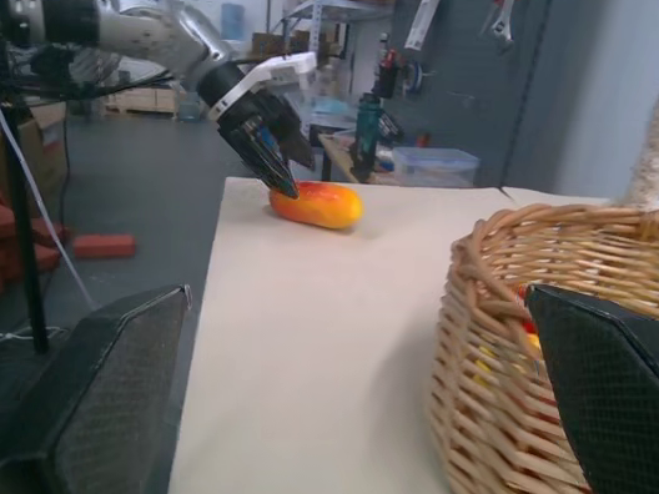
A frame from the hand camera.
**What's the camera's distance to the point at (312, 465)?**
0.229 m.

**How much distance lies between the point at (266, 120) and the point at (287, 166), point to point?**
0.047 m.

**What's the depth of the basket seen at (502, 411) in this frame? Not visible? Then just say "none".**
0.178 m.

